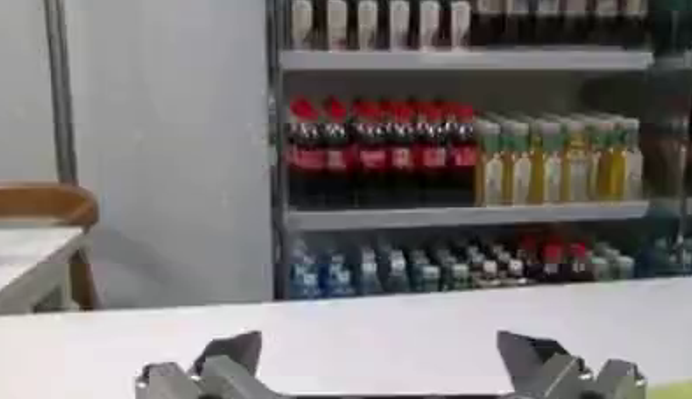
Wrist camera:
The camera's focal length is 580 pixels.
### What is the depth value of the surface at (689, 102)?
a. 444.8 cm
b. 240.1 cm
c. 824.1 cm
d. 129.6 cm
d

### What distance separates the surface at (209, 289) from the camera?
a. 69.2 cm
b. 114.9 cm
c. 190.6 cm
c

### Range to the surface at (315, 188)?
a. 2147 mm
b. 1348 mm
b

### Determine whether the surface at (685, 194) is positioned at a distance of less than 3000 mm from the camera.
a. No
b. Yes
b

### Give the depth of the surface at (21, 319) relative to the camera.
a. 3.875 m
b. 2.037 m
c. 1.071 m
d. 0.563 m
d

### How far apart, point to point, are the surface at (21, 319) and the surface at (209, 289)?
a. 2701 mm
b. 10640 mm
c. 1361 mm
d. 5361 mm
c

